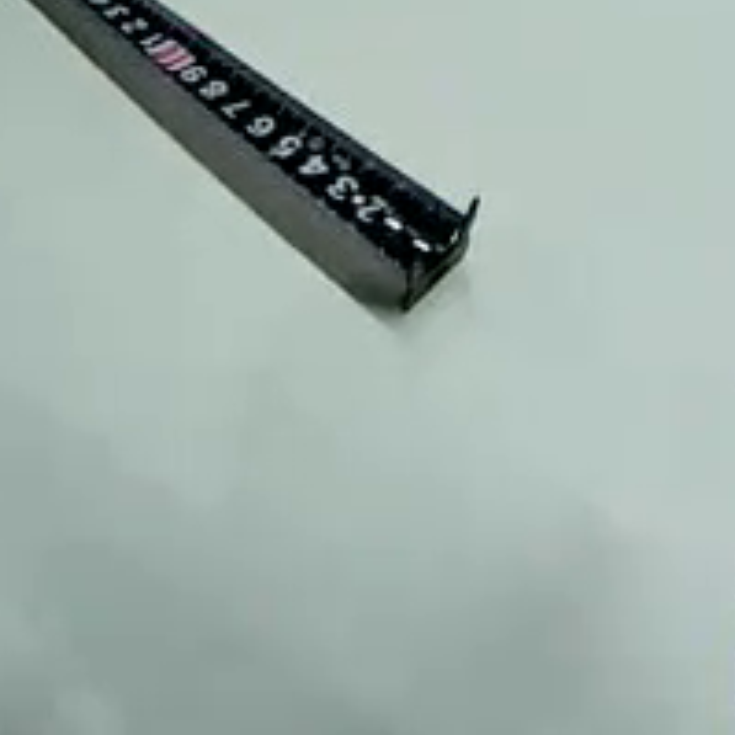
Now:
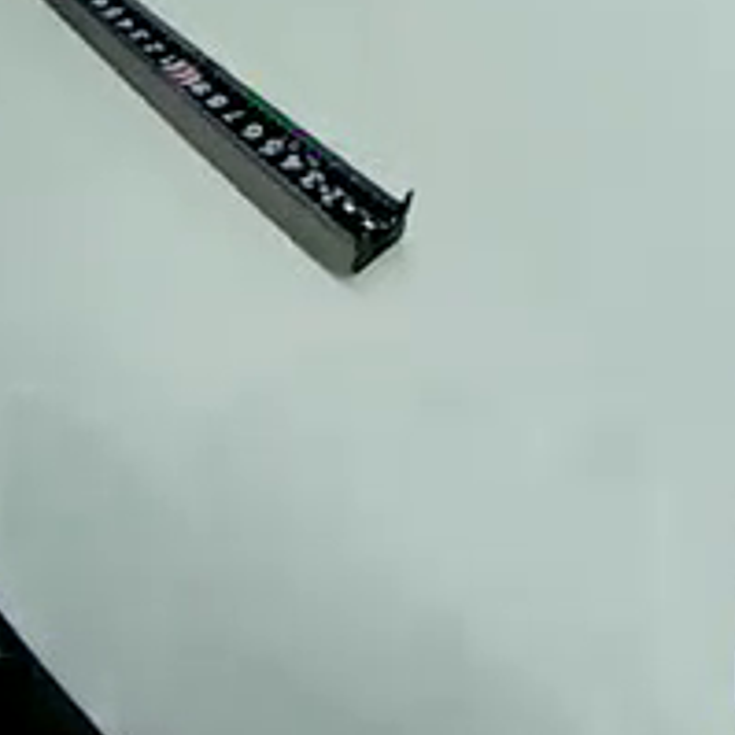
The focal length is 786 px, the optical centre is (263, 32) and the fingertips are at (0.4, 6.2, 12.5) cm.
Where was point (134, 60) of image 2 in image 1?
[111, 43]
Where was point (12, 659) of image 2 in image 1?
out of view
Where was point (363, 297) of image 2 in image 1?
[411, 334]
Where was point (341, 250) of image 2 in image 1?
[386, 281]
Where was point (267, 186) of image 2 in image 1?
[284, 197]
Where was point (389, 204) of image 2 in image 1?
[448, 217]
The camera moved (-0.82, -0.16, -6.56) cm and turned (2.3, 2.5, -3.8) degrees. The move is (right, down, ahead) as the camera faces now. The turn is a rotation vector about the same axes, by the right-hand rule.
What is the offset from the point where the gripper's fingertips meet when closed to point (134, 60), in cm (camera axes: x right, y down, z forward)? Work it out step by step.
In image 1: (111, 43)
Lens distortion: small
With the camera's turn undone = (111, 43) rotated by (-2.3, -2.5, 3.8) degrees = (73, 63)
Shift in x = 73 - 134 = -61 px
Pixels from centre = 73 - 263 = -190 px
Depth = (focal length × move right - pixels from centre × move ahead) / shift = (786 × (-0.82) - (-190) × (-6.56)) / (-61) = (-644.52 - 1246.4) / (-61) = -1890.92 / (-61) = 31.0 cm
Right of the camera = (x - centre x) × depth / focal length = (134 - 263) × 31.0 / 786 = -5.1 cm
Down from the camera = (y - centre y) × depth / focal length = (60 - 32) × 31.0 / 786 = 1.1 cm
Offset = (right, down, depth) - fingertips = (-5.1, 1.1, 31.0) - (0.4, 6.2, 12.5) = (-5.5, -5.1, 18.5) cm
Between the fingers? no
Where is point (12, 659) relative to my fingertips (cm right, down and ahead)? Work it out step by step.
In image 1: out of view, so can't triangulate
Depth ≈ 15.1 cm
Right of the camera ≈ -6.6 cm
Down from the camera ≈ 16.6 cm
Offset = (right, down, depth) - fingertips = (-6.6, 16.6, 15.1) - (0.4, 6.2, 12.5) = (-7.0, 10.4, 2.6) cm
Between the fingers? no
